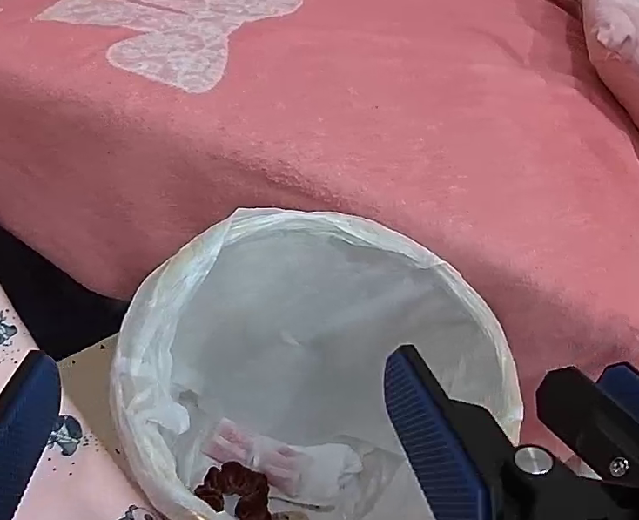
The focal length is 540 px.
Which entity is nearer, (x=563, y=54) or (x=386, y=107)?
(x=386, y=107)

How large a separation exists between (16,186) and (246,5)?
316mm

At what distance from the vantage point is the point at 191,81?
0.414 meters

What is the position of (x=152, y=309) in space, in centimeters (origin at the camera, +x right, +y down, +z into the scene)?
(-9.3, 2.9, 29.3)

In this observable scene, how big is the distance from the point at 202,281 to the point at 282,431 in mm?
227

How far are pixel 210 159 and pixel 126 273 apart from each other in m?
0.159

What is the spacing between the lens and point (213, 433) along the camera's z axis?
0.484 m

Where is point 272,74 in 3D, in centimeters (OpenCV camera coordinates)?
(-3.8, -16.2, 45.2)

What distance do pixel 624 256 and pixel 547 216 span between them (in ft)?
0.285

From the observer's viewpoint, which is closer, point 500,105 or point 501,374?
point 501,374

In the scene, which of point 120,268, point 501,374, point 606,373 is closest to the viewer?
point 606,373

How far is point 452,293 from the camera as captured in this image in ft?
1.228

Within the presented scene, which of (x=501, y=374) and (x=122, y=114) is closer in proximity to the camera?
(x=501, y=374)

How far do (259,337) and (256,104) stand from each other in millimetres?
194

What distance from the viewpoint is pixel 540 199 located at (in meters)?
0.432

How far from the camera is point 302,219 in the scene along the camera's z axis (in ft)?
1.232

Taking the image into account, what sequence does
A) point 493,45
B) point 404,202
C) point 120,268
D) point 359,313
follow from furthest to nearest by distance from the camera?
point 493,45 > point 120,268 > point 359,313 > point 404,202

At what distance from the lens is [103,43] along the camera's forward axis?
41.6 centimetres

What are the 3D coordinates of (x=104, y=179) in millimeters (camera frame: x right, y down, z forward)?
(-183, -68, 430)

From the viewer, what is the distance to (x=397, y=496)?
0.386 meters

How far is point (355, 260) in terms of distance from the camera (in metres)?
0.399

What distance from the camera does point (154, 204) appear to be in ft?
1.403

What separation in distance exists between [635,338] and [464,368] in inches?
6.21
